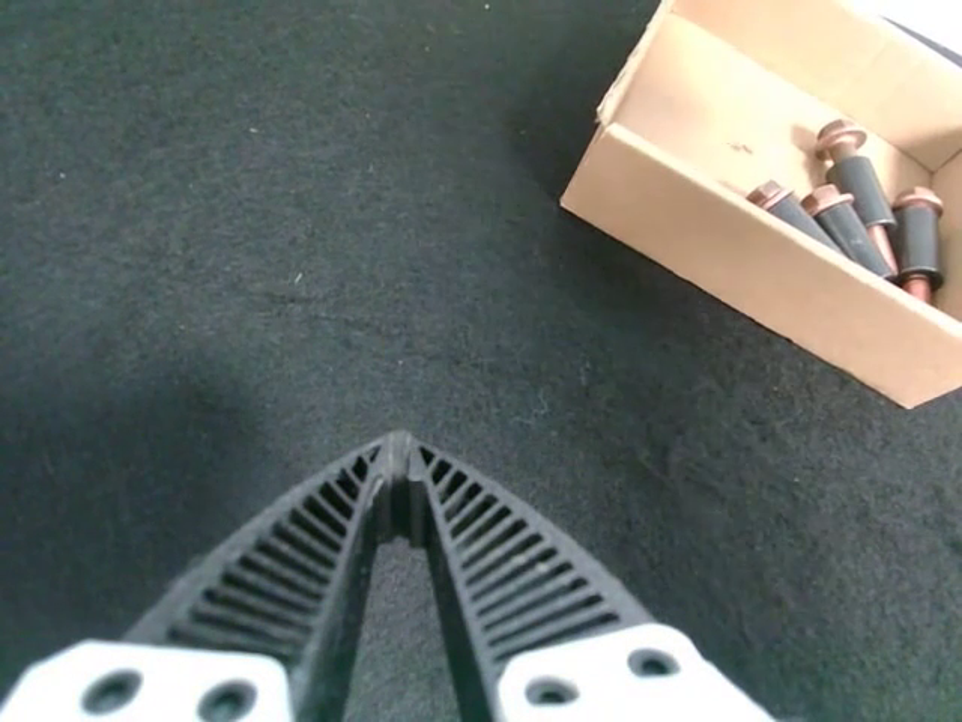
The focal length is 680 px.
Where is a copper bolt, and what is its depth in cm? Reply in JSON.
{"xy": [839, 142], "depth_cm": 33.3}
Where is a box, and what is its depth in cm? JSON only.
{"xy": [723, 97], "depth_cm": 35.1}
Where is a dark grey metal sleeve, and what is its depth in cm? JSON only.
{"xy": [853, 173], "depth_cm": 32.2}
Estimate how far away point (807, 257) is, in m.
0.250
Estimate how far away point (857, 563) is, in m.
0.247
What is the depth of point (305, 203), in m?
0.277
